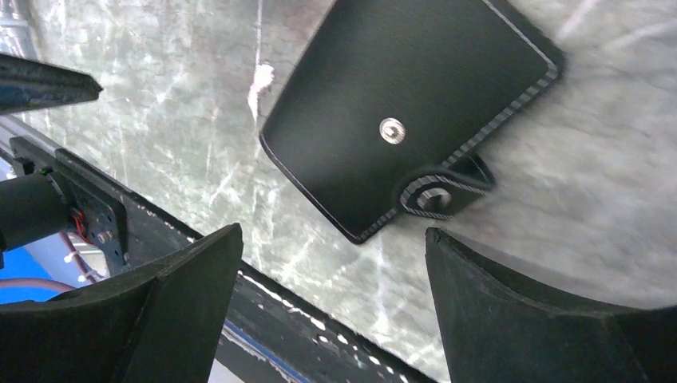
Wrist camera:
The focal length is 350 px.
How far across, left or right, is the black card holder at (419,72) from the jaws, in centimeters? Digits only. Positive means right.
+3.0
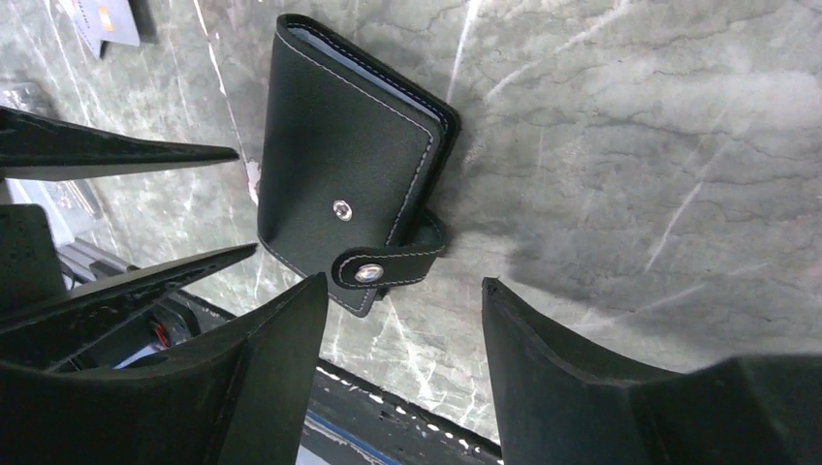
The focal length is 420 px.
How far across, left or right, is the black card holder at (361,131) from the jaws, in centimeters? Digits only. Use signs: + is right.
-1.4
